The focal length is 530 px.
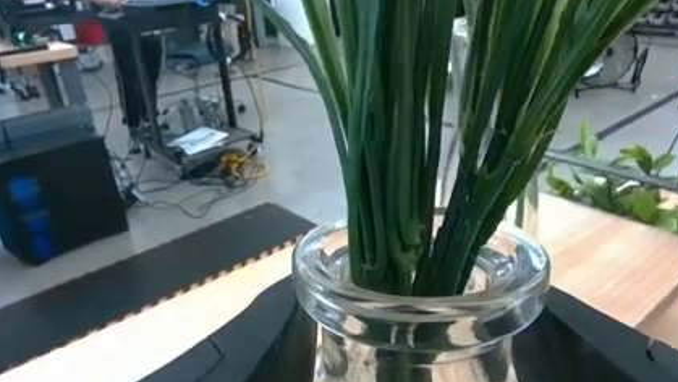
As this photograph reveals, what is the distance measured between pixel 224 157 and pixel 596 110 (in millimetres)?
2502

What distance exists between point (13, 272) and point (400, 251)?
103.73 inches

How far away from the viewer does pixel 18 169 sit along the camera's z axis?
216.2cm

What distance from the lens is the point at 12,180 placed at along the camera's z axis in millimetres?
2157

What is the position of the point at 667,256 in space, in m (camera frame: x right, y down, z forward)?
(0.197, 0.039, 0.302)

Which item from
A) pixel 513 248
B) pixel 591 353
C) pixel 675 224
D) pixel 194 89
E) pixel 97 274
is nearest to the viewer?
pixel 591 353

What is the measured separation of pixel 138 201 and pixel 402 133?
2885 millimetres

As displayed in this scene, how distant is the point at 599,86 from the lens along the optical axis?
3978mm

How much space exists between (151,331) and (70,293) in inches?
81.95

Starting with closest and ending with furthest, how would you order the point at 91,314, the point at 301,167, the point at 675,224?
the point at 675,224 → the point at 91,314 → the point at 301,167

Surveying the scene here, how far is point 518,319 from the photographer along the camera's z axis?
8.3 centimetres

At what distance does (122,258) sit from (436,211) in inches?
96.91

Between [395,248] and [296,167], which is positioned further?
[296,167]

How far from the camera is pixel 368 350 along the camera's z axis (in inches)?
3.23

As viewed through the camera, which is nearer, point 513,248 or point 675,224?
point 513,248

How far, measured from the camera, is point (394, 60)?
2.93 inches

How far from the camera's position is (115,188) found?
2.451m

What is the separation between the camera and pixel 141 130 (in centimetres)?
327.9

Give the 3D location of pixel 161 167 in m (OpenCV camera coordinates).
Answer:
(-1.079, -0.141, 3.250)

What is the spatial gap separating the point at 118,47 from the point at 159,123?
505 millimetres

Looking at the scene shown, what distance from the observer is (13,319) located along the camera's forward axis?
1977 millimetres

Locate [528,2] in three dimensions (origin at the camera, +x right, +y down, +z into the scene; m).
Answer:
(0.025, -0.025, 0.070)

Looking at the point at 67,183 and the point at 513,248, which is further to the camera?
the point at 67,183
